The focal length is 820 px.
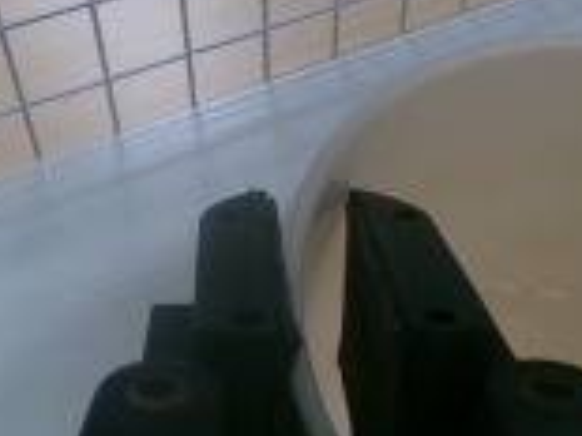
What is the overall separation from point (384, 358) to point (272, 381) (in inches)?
0.49

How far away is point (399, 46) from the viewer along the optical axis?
0.269m

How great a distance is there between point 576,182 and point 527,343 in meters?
0.040

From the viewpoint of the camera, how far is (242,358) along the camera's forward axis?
0.078 m

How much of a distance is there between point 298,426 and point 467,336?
0.020 m

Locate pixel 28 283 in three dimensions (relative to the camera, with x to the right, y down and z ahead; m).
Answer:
(-0.067, 0.017, 0.204)

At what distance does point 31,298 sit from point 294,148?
0.085 meters

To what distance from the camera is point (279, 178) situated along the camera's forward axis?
0.750ft

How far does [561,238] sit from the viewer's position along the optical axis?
0.186 metres

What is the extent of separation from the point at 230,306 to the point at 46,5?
0.263 metres

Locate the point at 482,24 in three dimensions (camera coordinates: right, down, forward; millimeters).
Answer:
(63, -65, 278)

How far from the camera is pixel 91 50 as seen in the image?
11.51 inches

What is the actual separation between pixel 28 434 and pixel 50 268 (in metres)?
0.046

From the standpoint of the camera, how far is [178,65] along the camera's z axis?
28.2cm

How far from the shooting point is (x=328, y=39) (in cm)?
29.3

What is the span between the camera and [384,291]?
8.7cm

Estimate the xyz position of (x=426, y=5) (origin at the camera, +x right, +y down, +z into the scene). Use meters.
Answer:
(0.049, -0.079, 0.306)

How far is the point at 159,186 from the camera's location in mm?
226
